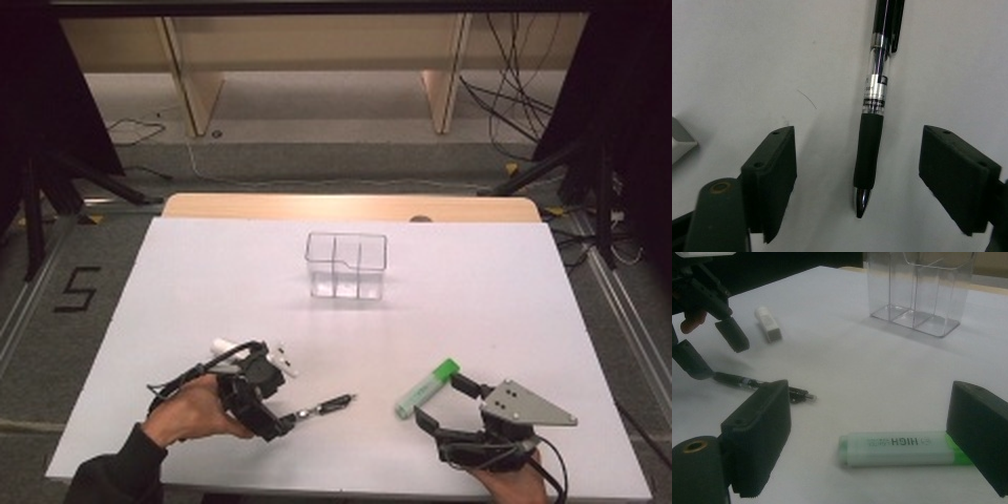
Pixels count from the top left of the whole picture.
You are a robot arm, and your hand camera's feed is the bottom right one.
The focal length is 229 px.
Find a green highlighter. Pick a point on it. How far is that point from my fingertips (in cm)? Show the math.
Where the fingertips would meet: at (865, 391), depth ≈ 11.2 cm
Green highlighter: at (899, 449), depth ≈ 16.2 cm
Forward = object depth - fingertip depth = 16.2 - 11.2 = 5.0 cm
Right of the fingertips ≈ 2.8 cm
Down from the fingertips ≈ 4.5 cm
Straight-line distance = √(forward² + right² + down²) = √(5.0² + 2.8² + 4.5²) = 7.3 cm
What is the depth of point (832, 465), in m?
0.174
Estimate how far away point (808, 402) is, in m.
0.230
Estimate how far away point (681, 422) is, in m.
0.224
